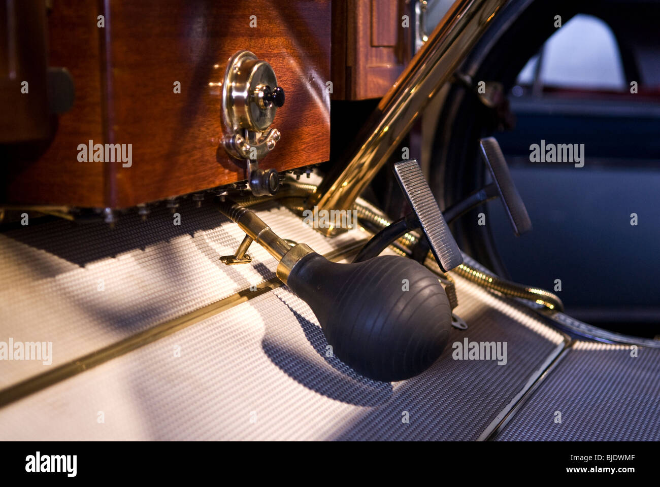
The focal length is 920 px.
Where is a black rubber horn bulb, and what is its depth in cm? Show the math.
Position in the image: (376, 313)
Edge pixels: (292, 270), (443, 346)
Apparent size = √((443 - 292)² + (346 - 270)²) = 169 px
True size ≈ 13.9 cm
Distance from the camera = focal length × true size / apparent size = 920 × 13.9 / 169 = 75.7 cm
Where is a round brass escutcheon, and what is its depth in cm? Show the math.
Position in the image: (248, 93)
Edge pixels: (248, 50), (249, 130)
Apparent size = √((249 - 248)² + (130 - 50)²) = 80 px
True size ≈ 6.8 cm
Distance from the camera = focal length × true size / apparent size = 920 × 6.8 / 80 = 78.2 cm
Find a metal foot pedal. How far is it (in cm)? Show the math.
Position in the image: (428, 214)
Edge pixels: (402, 161), (453, 267)
Apparent size = √((453 - 402)² + (267 - 161)²) = 118 px
True size ≈ 11.1 cm
Distance from the camera = focal length × true size / apparent size = 920 × 11.1 / 118 = 86.5 cm
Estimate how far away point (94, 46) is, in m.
0.674
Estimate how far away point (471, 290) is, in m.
1.063
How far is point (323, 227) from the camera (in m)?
1.027
